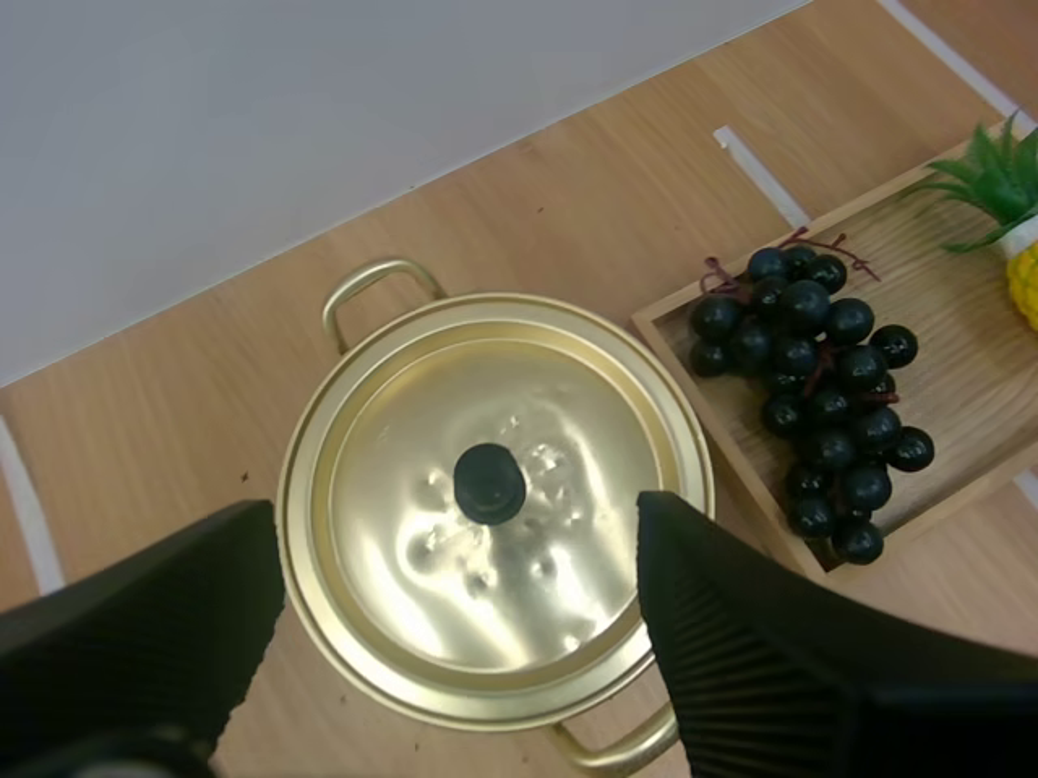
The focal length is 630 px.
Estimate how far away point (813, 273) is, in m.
0.30
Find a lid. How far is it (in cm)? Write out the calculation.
Pixel: (407, 537)
Endpoints: (402, 714), (571, 305)
Size in the image = sqrt((571 - 402)**2 + (714 - 305)**2) = 443 px
Actual size ~ 17.0 cm
Distance from the camera = focal length * actual size / size in the image = 630 * 17.0 / 443 = 24.2 cm
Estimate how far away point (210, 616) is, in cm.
9.5
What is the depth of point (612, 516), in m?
0.24
